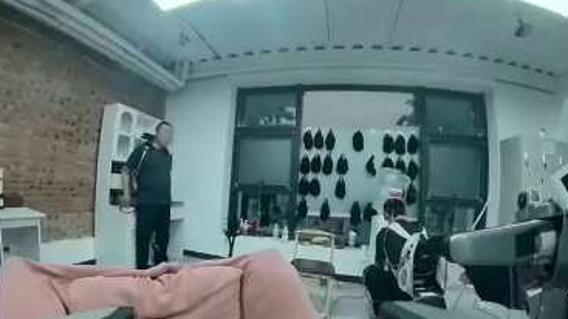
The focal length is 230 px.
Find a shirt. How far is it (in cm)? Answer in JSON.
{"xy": [150, 164], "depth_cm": 222.5}
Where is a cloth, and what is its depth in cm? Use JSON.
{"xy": [150, 216], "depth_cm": 230.6}
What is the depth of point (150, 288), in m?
0.41
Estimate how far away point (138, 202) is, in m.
2.22
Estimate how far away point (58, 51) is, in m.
1.74
